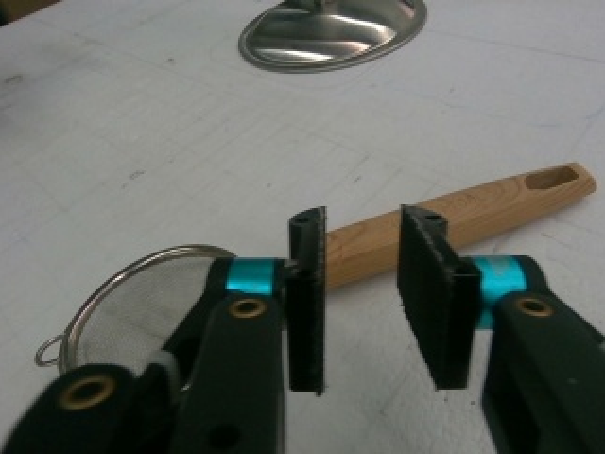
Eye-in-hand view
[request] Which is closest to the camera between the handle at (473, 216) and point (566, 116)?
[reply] the handle at (473, 216)
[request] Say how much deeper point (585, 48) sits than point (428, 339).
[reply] 0.151 m
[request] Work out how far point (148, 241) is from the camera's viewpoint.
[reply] 0.200 m
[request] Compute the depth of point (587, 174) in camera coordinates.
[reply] 0.157 m
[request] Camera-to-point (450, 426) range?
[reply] 0.119 m
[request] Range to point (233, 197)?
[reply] 0.208 m
